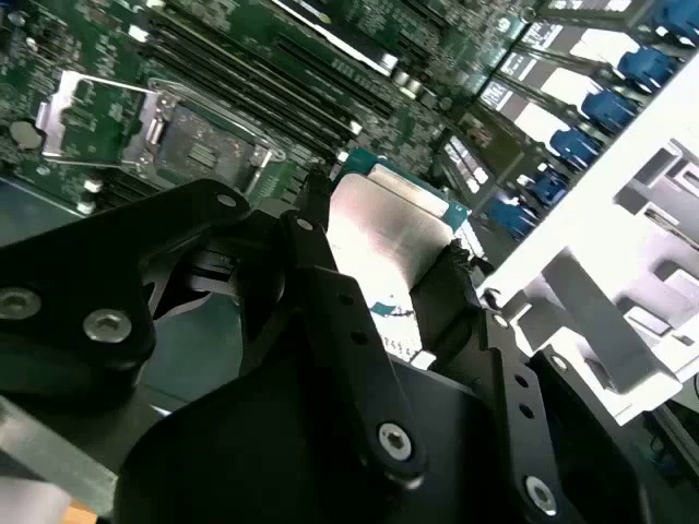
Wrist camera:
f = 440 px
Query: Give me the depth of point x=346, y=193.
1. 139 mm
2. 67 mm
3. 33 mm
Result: 1
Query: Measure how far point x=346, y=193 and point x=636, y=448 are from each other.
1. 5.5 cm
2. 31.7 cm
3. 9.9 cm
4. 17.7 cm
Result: 3
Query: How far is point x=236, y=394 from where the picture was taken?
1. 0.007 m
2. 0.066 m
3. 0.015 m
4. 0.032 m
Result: 2
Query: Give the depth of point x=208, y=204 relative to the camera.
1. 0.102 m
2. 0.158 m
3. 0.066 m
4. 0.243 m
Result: 1
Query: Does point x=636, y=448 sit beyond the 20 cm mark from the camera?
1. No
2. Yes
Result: 1
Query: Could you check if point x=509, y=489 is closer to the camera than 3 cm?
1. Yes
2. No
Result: 2
